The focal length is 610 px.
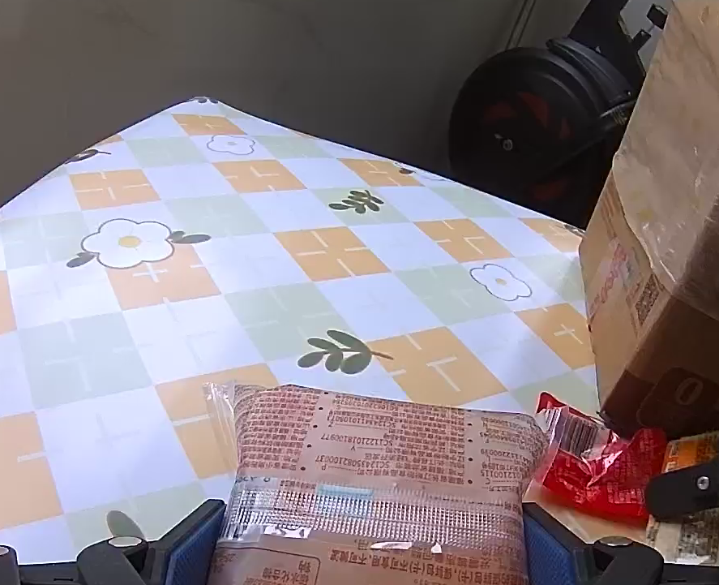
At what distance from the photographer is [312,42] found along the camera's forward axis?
3.861 feet

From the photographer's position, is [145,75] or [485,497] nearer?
[485,497]

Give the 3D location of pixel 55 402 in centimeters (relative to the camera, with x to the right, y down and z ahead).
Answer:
(-12.8, 4.3, 22.9)

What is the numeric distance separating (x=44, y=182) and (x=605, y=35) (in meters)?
1.123

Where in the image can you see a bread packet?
(381, 470)

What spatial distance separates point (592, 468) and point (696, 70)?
0.708 ft

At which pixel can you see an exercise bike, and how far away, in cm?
(551, 121), 122.3 cm

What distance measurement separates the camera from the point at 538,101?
4.061 feet

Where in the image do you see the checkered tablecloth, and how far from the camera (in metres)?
(138, 307), 0.290 metres

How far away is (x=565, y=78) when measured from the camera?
3.879ft

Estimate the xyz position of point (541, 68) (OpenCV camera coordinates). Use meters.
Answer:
(0.388, -0.497, 1.222)

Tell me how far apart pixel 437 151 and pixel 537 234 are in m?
1.150

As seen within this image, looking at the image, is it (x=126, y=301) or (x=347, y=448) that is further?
(x=126, y=301)

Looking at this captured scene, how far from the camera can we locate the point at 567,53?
1172mm

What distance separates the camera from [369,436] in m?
0.141

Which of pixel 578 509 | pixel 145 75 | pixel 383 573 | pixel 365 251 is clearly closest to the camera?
pixel 383 573

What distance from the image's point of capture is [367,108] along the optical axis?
136.2 cm

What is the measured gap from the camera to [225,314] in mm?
302

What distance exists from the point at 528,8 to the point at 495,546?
162.0cm

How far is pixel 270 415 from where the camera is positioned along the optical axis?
0.482ft
